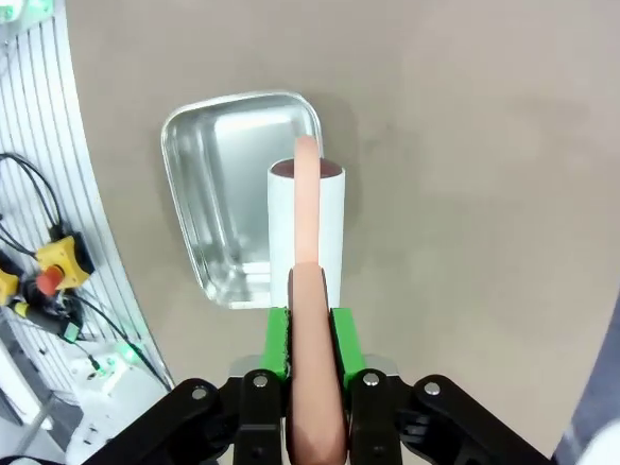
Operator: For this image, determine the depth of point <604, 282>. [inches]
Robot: 14.3 inches.
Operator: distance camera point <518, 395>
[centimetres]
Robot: 44.8 centimetres.
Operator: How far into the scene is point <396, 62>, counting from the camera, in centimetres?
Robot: 29.8 centimetres.
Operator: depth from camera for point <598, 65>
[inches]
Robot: 10.6 inches.
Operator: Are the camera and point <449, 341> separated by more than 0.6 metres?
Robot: No.
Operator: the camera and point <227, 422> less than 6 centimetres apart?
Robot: No.
